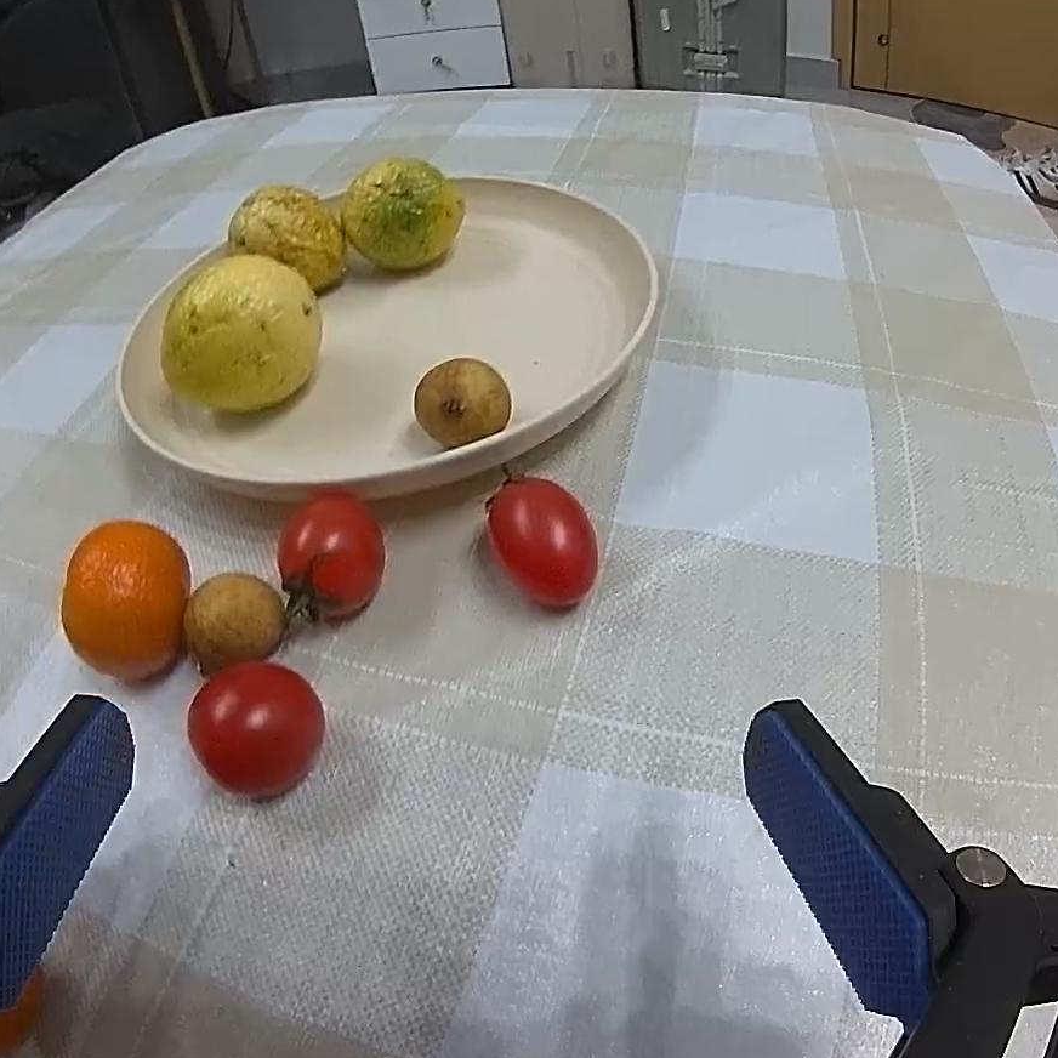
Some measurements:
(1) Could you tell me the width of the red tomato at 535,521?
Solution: 1.0 in
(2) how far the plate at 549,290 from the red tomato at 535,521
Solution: 5.3 in
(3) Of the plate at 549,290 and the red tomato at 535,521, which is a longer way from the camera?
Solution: the plate
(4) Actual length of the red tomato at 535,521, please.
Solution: 1.4 in
